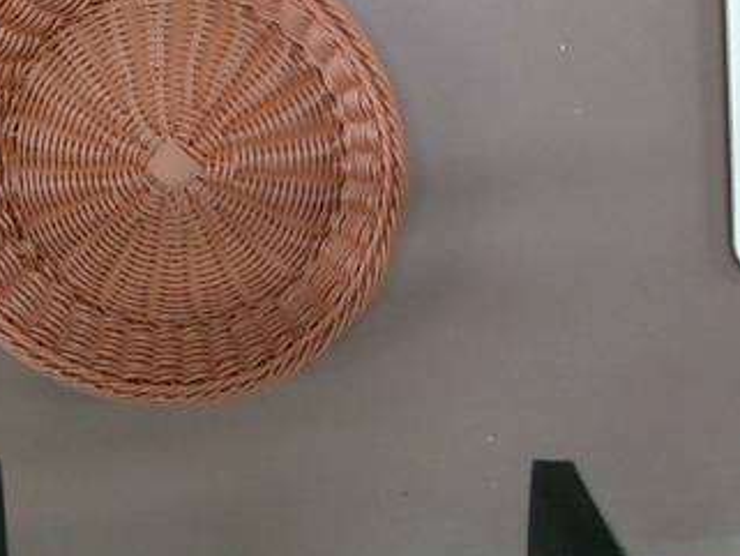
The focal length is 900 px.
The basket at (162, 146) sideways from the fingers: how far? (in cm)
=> Left by 9.9 cm
